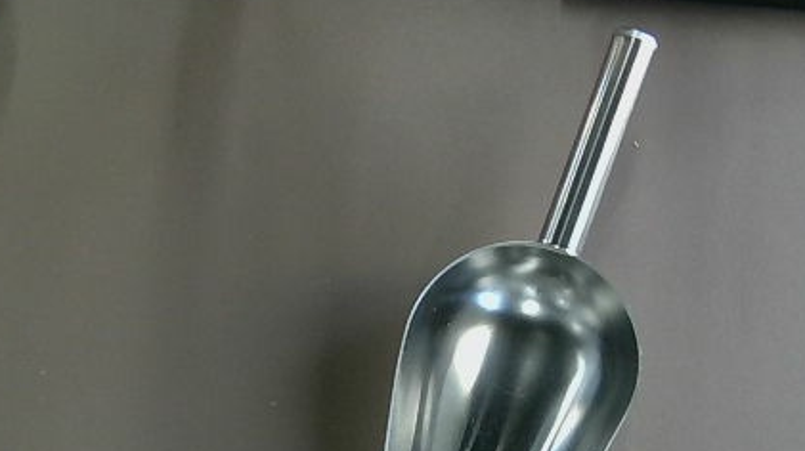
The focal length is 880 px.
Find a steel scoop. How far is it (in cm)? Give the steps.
Pixel: (515, 373)
Edges: (434, 281), (631, 323)
Size in the image = sqrt((631 - 434)**2 + (323 - 281)**2) = 201 px
Actual size ~ 8.1 cm
Distance = focal length * actual size / size in the image = 880 * 8.1 / 201 = 35.5 cm
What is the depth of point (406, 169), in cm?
40.8
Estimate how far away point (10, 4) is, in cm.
42.0
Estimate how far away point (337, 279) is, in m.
0.402
